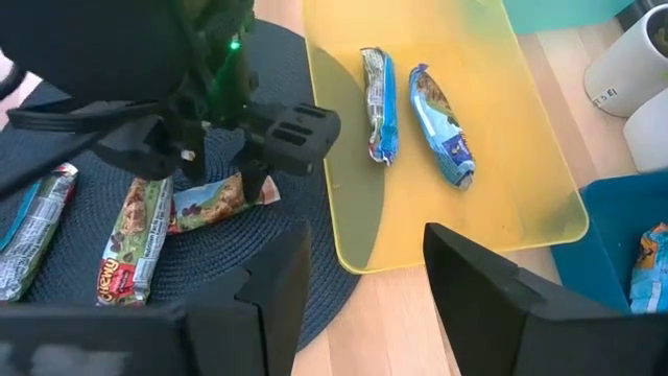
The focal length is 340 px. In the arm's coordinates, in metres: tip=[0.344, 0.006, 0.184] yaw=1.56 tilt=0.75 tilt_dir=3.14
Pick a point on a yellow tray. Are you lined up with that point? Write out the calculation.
Yellow tray: pixel (518, 212)
Spot straight below the gripper: (350, 294)
Gap right in the image ≈ 0.155 m
Gap up in the image ≈ 0.072 m
Image right, in the arm's axes = (cos(yaw), sin(yaw)) = (cos(1.56), sin(1.56)) = (0.011, 1.000)
Image up, in the arm's axes = (-sin(yaw), cos(yaw)) = (-1.000, 0.011)
Move = gap right * image right + gap up * image up = 0.155 * (0.011, 1.000) + 0.072 * (-1.000, 0.011) = (-0.070, 0.156) m
New position = tip + move = (0.344, 0.006) + (-0.070, 0.156) = (0.274, 0.162) m
Distance to move = sqrt((-0.070)^2 + 0.156^2) = 0.171 m
Lined up (within 0.02 m)? 0.171 >= 0.02, so no
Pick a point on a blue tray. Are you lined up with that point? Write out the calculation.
Blue tray: pixel (624, 200)
Spot straight below the gripper: (350, 294)
Gap right in the image ≈ 0.249 m
Gap up in the image ≈ 0.081 m
Image right, in the arm's axes = (cos(yaw), sin(yaw)) = (cos(1.56), sin(1.56)) = (0.011, 1.000)
Image up, in the arm's axes = (-sin(yaw), cos(yaw)) = (-1.000, 0.011)
Move = gap right * image right + gap up * image up = 0.249 * (0.011, 1.000) + 0.081 * (-1.000, 0.011) = (-0.078, 0.250) m
New position = tip + move = (0.344, 0.006) + (-0.078, 0.250) = (0.266, 0.256) m
Distance to move = sqrt((-0.078)^2 + 0.250^2) = 0.262 m
Lined up (within 0.02 m)? 0.262 >= 0.02, so no
